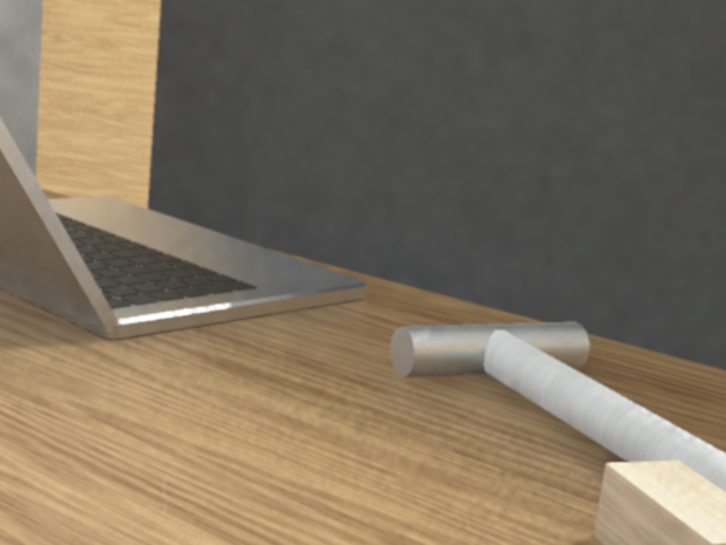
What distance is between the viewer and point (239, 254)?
31.88 inches

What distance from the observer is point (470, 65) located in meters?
0.977

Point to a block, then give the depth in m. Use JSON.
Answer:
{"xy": [693, 541], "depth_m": 0.406}

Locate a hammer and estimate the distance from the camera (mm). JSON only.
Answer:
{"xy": [647, 438], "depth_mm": 519}

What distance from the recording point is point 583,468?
20.86 inches

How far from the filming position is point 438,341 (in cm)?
62.1

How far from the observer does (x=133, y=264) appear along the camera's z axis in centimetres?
74.7

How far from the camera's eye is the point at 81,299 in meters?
0.618

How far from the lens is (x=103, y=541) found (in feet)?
1.342

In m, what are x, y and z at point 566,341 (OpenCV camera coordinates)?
(0.111, 0.038, 0.656)

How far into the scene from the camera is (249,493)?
462 mm

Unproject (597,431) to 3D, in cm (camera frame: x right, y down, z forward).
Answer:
(10.7, 7.3, 54.7)

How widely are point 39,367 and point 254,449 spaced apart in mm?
138
